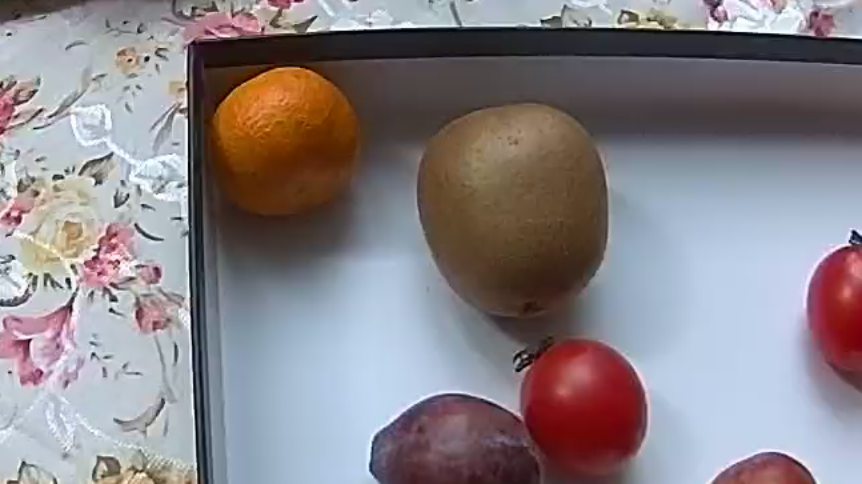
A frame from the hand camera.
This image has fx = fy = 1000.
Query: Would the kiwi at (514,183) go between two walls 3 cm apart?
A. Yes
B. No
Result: B.
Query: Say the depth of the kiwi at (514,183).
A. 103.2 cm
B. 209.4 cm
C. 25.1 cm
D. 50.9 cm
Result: C.
